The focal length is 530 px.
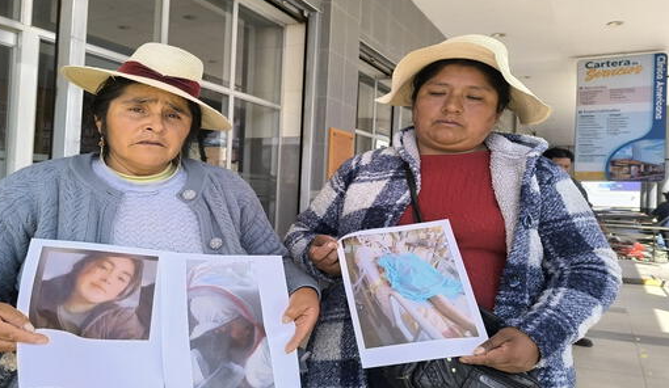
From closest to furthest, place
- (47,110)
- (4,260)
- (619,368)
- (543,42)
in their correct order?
(4,260) < (47,110) < (619,368) < (543,42)

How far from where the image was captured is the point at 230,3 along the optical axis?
4396 mm

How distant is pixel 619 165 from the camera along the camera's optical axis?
29.7 ft

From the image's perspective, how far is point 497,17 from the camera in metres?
7.65

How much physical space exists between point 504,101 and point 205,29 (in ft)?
11.7

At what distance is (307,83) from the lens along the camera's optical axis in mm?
4963

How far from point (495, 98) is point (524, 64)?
31.8ft

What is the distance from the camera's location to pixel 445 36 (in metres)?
8.74

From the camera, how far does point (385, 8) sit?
6290 millimetres

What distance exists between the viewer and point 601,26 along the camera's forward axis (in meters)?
7.98

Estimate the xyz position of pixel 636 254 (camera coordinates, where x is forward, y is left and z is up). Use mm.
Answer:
(9445, -5267, -1062)

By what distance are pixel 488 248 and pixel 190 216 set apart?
0.67 metres

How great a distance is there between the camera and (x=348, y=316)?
1235 millimetres

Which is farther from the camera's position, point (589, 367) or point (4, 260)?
point (589, 367)

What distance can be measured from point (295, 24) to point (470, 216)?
4078 mm

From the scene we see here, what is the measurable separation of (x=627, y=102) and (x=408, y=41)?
438 cm

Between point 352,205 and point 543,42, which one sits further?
point 543,42

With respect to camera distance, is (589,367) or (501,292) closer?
(501,292)

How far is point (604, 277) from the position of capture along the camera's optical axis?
1.15 m

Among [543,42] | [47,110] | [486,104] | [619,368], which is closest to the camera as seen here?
[486,104]

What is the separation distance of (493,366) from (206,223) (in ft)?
2.15

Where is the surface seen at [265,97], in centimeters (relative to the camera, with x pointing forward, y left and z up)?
(498, 65, 91)

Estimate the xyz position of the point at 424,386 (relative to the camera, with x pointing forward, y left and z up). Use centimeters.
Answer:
(102, -17, -37)
